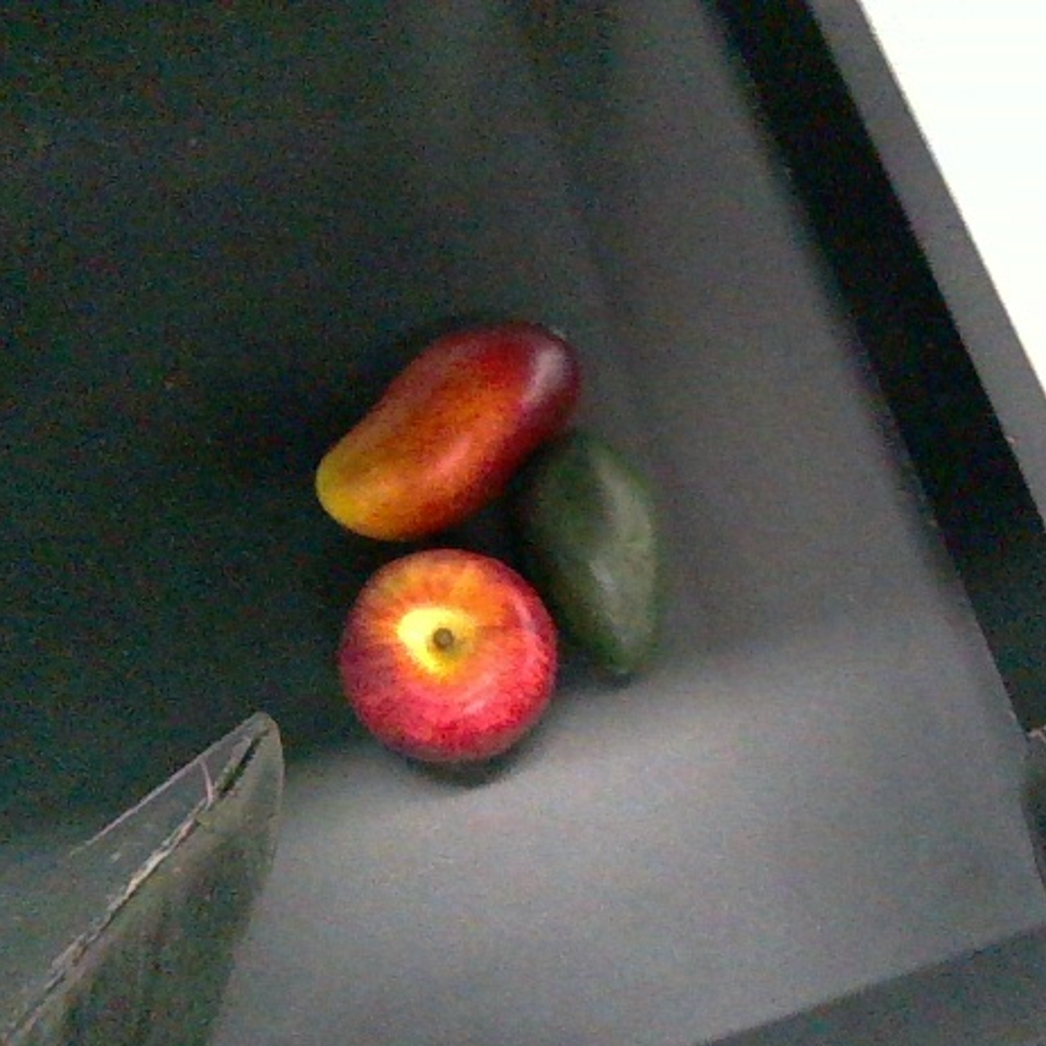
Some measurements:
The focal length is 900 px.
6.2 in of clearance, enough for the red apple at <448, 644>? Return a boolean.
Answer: True
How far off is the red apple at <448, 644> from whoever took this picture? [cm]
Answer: 28.7
